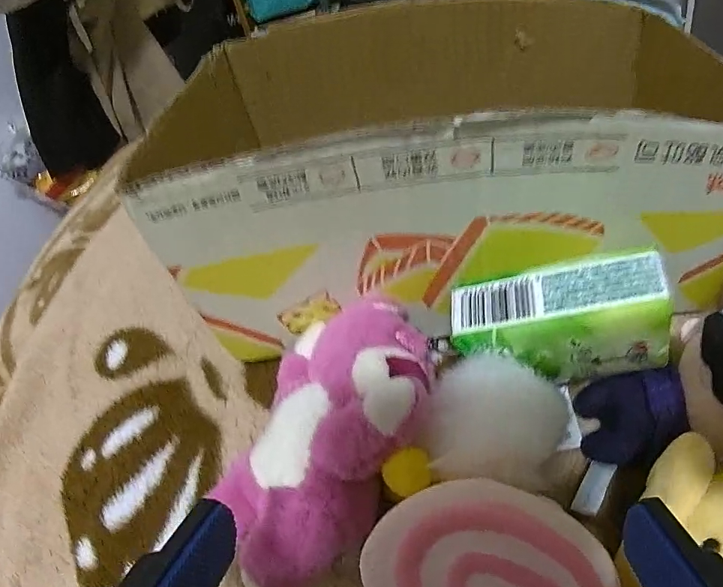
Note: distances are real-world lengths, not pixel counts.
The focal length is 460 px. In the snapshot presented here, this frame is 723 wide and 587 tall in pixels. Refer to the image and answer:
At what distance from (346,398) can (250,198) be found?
7.3cm

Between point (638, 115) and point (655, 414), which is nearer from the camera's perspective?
point (638, 115)

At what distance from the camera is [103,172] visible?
50.0 cm

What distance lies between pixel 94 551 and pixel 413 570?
17.8cm

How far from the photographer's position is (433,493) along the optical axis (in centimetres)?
11.7

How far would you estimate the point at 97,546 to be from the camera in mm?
182

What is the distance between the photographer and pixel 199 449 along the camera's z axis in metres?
0.20

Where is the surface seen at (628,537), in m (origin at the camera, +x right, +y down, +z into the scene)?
(0.064, 0.058, 0.087)

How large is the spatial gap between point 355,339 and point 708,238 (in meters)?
0.15

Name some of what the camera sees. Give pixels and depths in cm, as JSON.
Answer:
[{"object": "purple-haired doll", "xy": [722, 390], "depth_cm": 12.0}, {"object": "white fluffy ball", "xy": [497, 417], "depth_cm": 13.6}, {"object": "open cardboard box", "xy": [437, 196], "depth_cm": 14.3}, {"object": "pink-swirl cushion", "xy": [497, 585], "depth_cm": 10.0}, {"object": "green tissue pack", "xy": [568, 315], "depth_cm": 13.5}, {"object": "pink bear", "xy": [325, 435], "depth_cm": 14.5}]

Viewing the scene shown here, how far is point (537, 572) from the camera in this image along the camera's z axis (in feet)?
0.32

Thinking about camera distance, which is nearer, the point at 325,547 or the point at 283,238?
the point at 325,547

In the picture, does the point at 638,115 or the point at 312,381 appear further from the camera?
the point at 312,381

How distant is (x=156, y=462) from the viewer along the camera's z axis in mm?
204

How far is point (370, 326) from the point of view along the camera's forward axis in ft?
0.55

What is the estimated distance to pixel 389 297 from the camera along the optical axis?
183mm

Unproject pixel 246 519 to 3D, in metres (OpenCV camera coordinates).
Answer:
(-0.045, 0.081, 0.153)

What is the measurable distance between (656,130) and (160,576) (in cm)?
17.0
